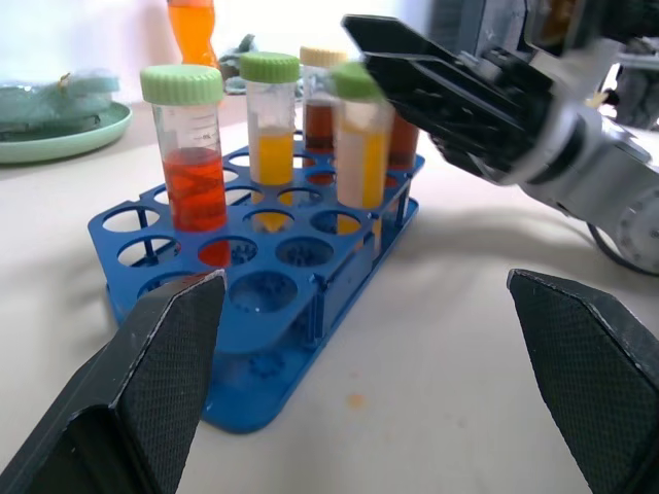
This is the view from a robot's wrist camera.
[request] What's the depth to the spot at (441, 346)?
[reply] 0.204 m.
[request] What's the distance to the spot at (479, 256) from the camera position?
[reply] 0.278 m.
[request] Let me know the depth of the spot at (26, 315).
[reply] 0.206 m.
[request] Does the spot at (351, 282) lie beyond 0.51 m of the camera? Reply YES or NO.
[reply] NO.
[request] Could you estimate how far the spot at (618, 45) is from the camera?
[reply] 0.181 m.
